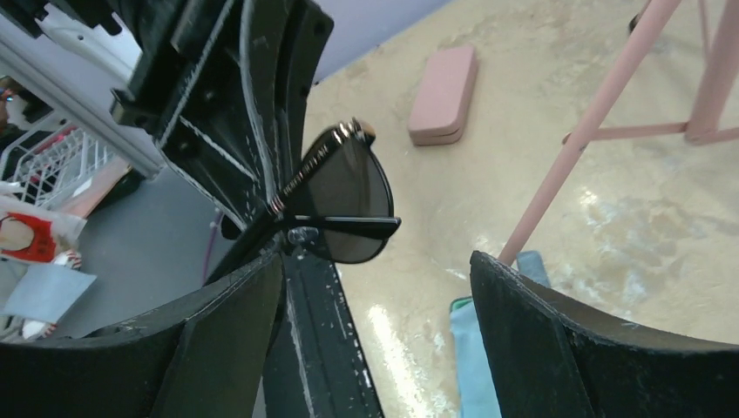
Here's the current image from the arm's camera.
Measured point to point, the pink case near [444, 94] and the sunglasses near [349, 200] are 0.41 metres apart.
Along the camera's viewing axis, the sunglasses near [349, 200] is 0.13 metres out.
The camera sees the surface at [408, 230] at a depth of 0.44 metres.
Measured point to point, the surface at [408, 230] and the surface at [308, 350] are 0.17 metres apart.
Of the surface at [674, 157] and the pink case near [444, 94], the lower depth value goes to the surface at [674, 157].
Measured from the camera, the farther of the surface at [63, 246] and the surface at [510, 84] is the surface at [63, 246].
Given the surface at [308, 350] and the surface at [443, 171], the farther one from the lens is the surface at [443, 171].
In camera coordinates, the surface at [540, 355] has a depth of 0.08 metres.
